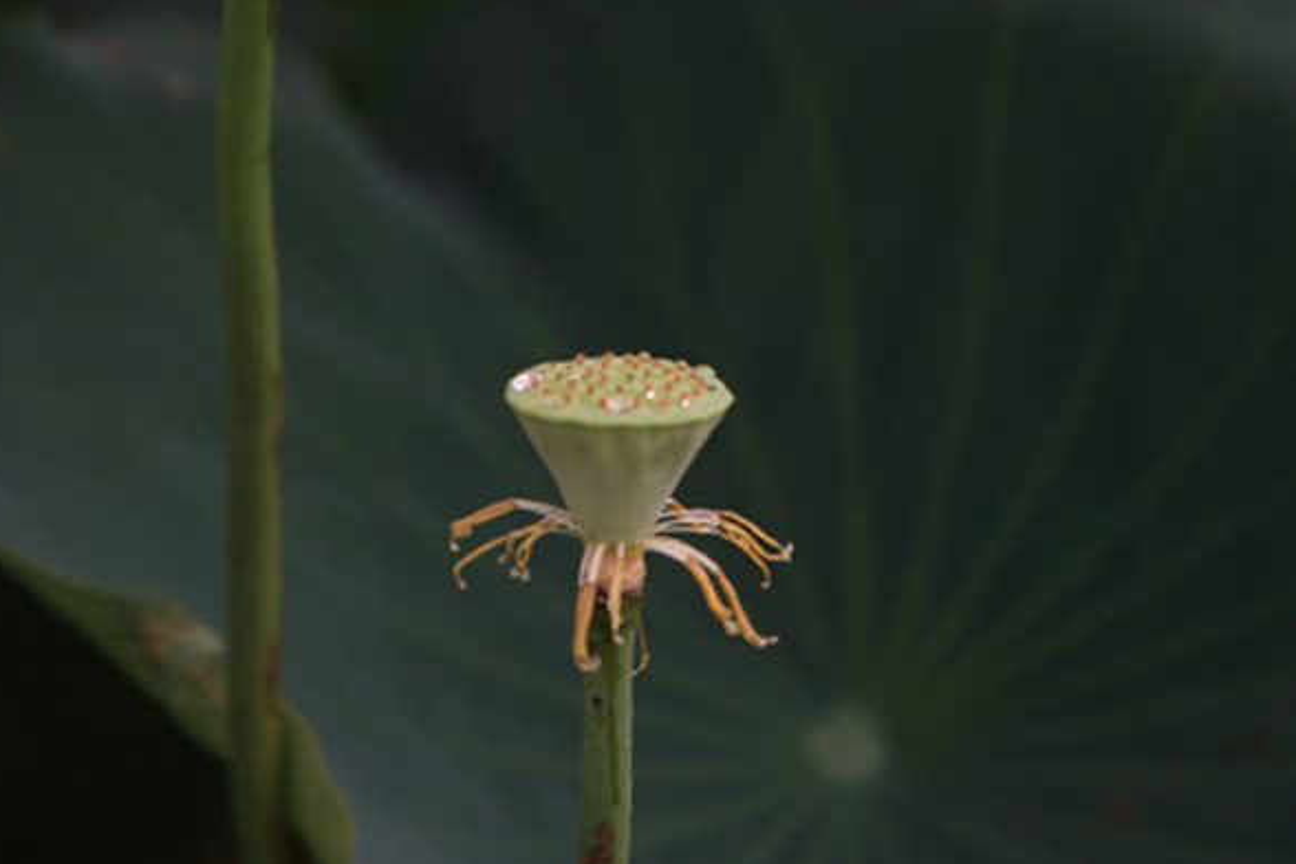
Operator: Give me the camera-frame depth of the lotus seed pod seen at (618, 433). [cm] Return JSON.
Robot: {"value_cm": 53.8}
